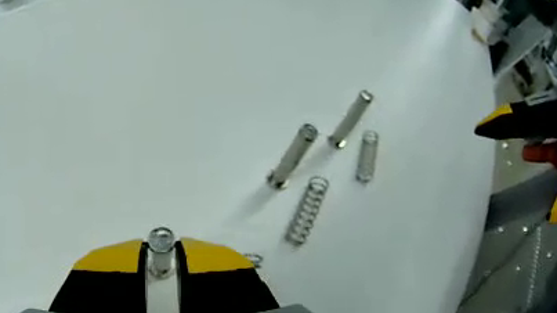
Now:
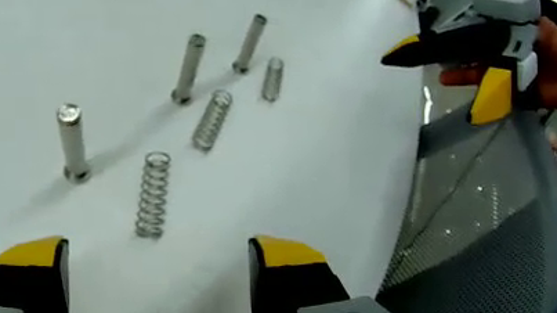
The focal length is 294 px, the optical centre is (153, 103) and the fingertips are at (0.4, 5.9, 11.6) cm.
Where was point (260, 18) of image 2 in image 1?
[363, 97]
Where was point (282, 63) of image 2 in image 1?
[377, 135]
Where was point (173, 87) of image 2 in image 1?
[270, 171]
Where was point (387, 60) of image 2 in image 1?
[480, 130]
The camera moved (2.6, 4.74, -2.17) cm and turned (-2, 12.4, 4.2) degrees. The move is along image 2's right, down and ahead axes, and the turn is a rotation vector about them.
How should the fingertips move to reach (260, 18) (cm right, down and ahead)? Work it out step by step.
In image 1: (363, 97)
Lens distortion: noticeable, but triangulation still works here
Without the rotation = (363, 97) rotated by (2, -12.4, -4.2) degrees = (278, 77)
Shift in y = 77 − 18 = 59 px
Pixels from centre = 77 − 103 = -26 px
Depth = (focal length × move down − pixels from centre × move ahead) / shift = (294 × 4.74 − (-26) × (-2.17)) / 59 = (1393.56 − 56.42) / 59 = 1337.14 / 59 = 22.7 cm
Right of the camera ≈ 9.0 cm
Down from the camera ≈ -7.1 cm
From the fingertips = (right, down, depth) − fingertips = (9.0, -7.1, 22.7) − (0.4, 5.9, 11.6) = (8.6, -13.0, 11.1) cm
If I closed now, would that point be between the fingertips? no
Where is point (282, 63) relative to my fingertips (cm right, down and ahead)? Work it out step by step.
In image 1: (377, 135)
Lens distortion: too large to triangulate
Depth by eye ≈ 26.7 cm
Right of the camera ≈ 12.7 cm
Down from the camera ≈ -4.0 cm
From the fingertips = (right, down, depth) − fingertips = (12.7, -4.0, 26.7) − (0.4, 5.9, 11.6) = (12.3, -9.9, 15.1) cm
If I closed now, would that point be between the fingertips? no
